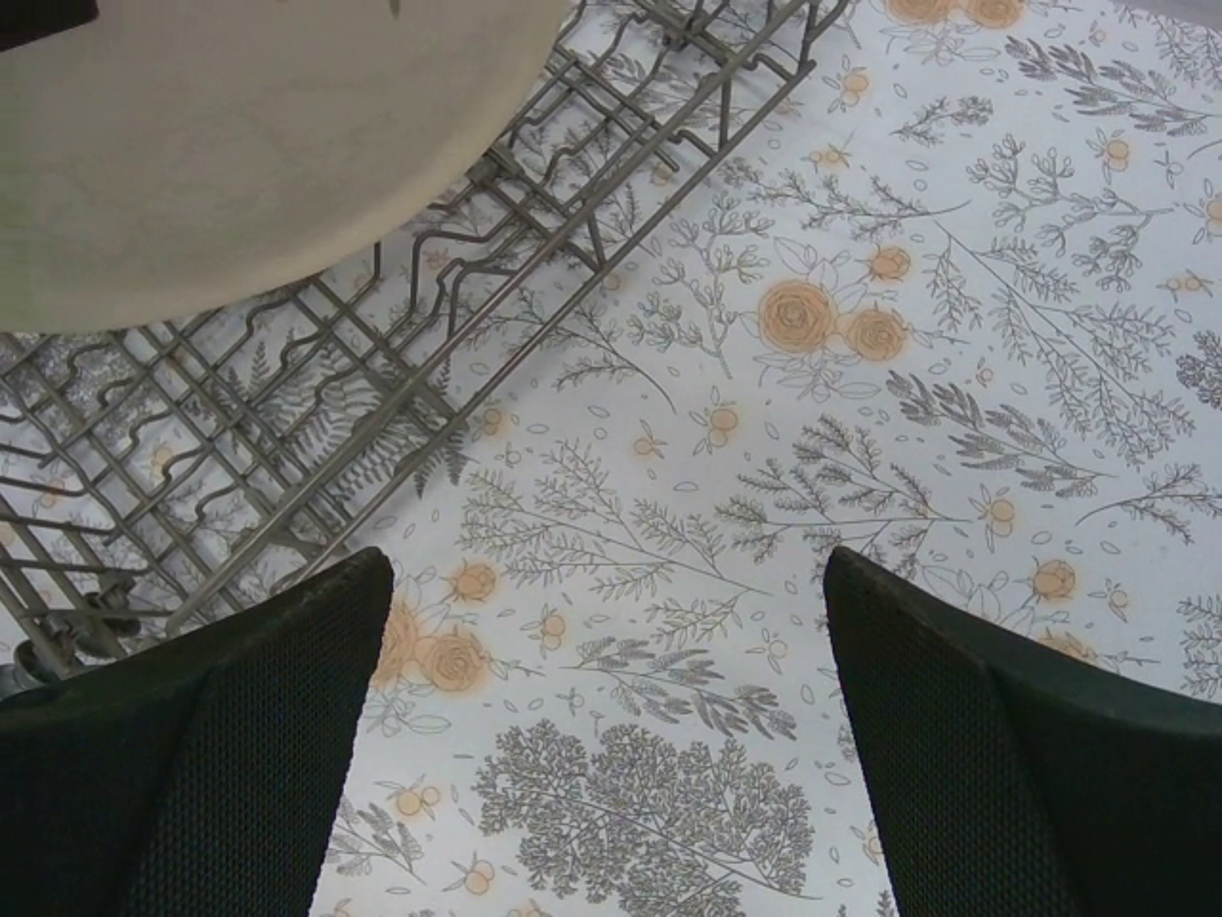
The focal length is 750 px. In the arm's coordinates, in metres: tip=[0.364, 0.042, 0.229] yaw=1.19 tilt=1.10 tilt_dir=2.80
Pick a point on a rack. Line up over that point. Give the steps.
Rack: pixel (193, 463)
Where the gripper would land: (644, 609)
Error right in the image ≈ -0.227 m
Error up in the image ≈ 0.070 m
Image right, in the arm's axes = (cos(yaw), sin(yaw)) = (cos(1.19), sin(1.19)) = (0.372, 0.928)
Image up, in the arm's axes = (-sin(yaw), cos(yaw)) = (-0.928, 0.372)
Move = error right · image right + error up · image up = -0.227 · (0.372, 0.928) + 0.070 · (-0.928, 0.372) = (-0.149, -0.185) m
Goal = tip + move = (0.364, 0.042) + (-0.149, -0.185) = (0.215, -0.143) m
Distance to move = √((-0.149)² + (-0.185)²) = 0.238 m
Already lined up (within 0.02 m)? 0.238 ≥ 0.02, so no
